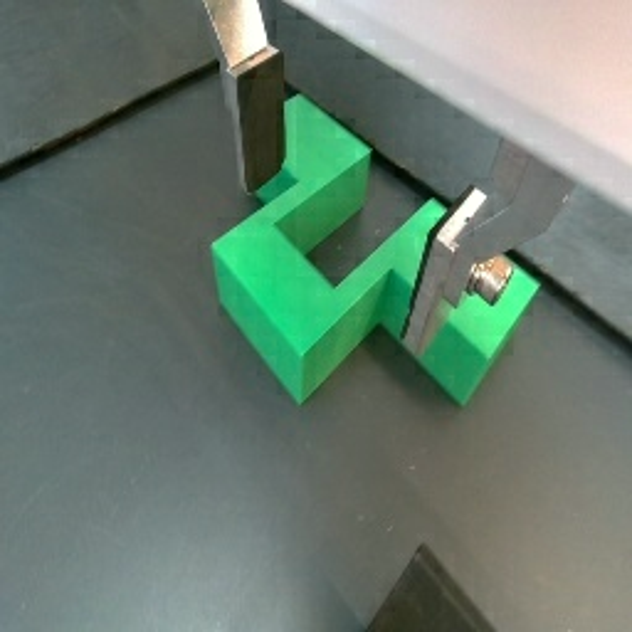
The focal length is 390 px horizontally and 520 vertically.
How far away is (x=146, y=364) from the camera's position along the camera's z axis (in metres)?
0.179

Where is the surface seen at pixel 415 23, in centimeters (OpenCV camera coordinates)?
(1.9, -3.9, 6.8)

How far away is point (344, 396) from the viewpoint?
17.6cm

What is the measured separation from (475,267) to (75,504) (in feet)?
0.512

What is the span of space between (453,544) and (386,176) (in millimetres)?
173

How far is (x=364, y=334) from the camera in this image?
18.9cm

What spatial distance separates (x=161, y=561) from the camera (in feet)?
0.458

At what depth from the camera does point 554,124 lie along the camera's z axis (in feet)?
0.198

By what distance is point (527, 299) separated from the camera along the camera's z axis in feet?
0.552

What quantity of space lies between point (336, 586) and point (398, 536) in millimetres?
28

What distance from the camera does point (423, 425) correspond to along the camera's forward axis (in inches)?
6.72

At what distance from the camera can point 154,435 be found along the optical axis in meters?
0.163

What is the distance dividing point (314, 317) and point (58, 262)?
0.147 meters

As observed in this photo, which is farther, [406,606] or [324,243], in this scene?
[324,243]

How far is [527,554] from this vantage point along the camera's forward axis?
147 millimetres

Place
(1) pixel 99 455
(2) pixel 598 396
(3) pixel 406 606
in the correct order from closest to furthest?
(3) pixel 406 606 < (1) pixel 99 455 < (2) pixel 598 396

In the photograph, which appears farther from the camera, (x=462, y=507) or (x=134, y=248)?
(x=134, y=248)

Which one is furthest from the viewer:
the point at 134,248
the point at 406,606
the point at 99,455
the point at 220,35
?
the point at 134,248

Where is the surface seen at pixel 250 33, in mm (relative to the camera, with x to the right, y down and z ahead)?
(-21, -78, 140)

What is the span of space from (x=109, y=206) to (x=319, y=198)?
5.00 inches

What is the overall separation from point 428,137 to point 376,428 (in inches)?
5.82

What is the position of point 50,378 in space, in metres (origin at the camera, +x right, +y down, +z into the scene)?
(-0.116, 0.020, 0.172)

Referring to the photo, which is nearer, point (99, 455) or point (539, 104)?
point (539, 104)
